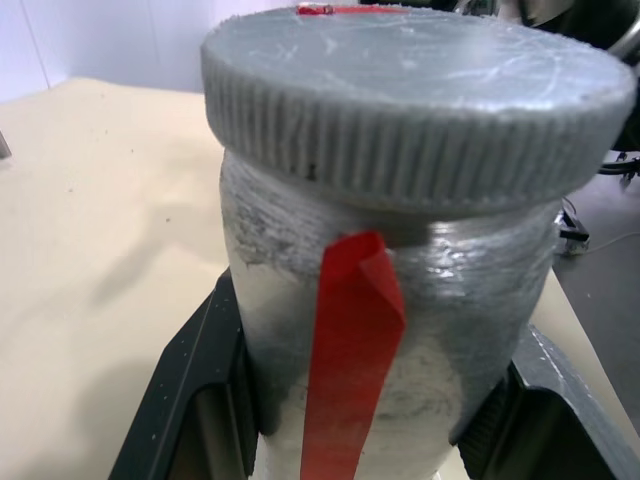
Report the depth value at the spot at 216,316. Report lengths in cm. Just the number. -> 6.7
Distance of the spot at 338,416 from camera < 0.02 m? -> no
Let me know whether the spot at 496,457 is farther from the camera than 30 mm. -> yes
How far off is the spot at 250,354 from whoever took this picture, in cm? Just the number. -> 6.4
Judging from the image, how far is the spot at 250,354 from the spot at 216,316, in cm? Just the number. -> 0.9
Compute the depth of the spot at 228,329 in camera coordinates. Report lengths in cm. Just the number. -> 6.5
